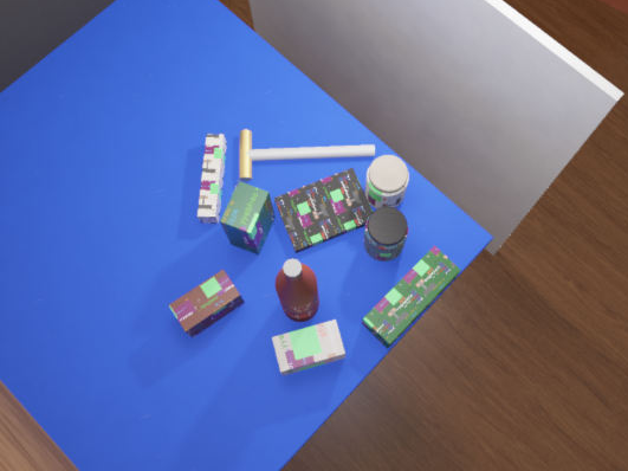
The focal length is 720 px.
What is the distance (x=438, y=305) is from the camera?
219.8 centimetres

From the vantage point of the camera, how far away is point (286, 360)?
1376mm

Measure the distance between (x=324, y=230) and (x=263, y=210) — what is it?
0.167 meters

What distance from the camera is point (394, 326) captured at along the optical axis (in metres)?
1.394

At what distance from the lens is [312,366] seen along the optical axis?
1422 millimetres

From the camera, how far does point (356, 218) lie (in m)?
1.501

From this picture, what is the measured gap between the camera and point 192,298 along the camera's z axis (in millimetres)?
1408

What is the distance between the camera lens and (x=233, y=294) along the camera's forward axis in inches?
55.45

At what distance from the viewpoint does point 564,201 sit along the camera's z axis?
2281 mm

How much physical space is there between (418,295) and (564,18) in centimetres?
154.0

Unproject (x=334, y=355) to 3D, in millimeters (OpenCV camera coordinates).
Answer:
(38, 227, 1376)

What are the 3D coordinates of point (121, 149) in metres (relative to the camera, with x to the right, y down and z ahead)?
(-0.422, -0.188, 1.586)

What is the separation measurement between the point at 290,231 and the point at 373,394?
82.1 cm

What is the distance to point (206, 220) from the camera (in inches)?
59.58

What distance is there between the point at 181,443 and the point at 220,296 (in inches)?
11.33

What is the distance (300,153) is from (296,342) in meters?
0.413

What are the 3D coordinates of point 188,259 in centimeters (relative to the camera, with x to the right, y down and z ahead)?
(-26.0, 5.0, 151.0)
